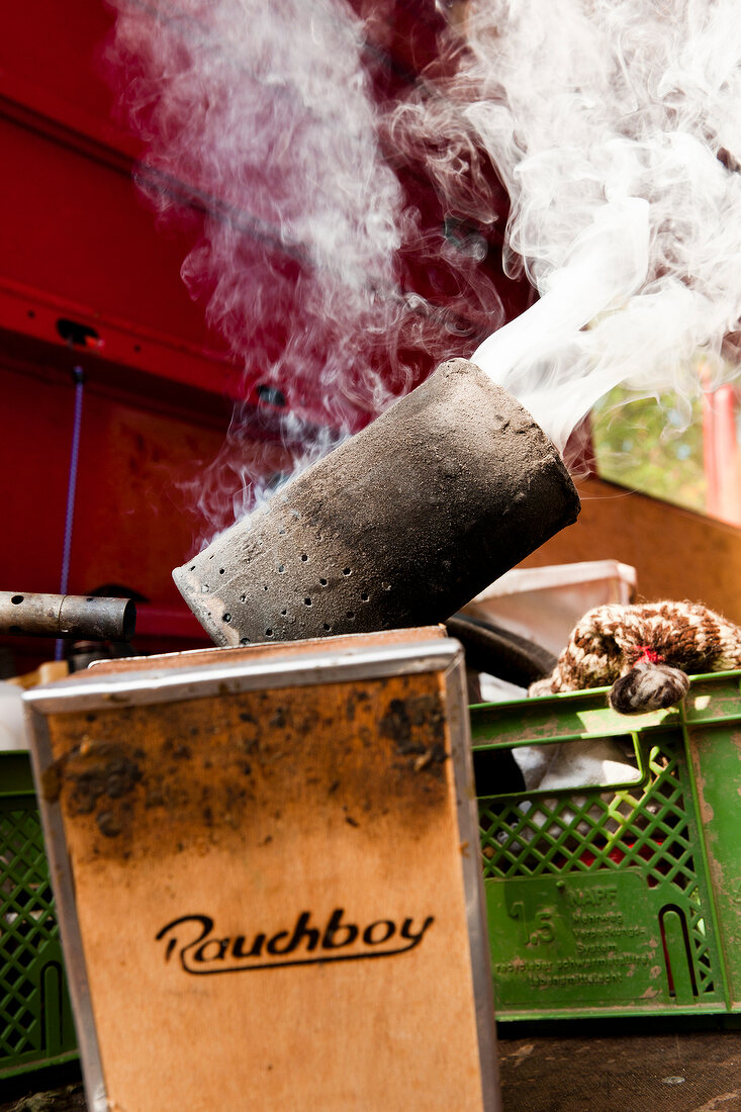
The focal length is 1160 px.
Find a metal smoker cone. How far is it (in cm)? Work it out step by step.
Pixel: (389, 523)
Opposite edges: (199, 620), (546, 440)
Size in pixels = sqrt((546 - 199)^2 + (620 - 440)^2) = 391 px
Actual size: about 19.1 cm
Distance from the camera = focal length * actual size / size in pixels = 1160 * 19.1 / 391 = 56.7 cm
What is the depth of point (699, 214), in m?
0.77
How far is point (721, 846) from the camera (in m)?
0.58
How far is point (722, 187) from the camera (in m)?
0.76
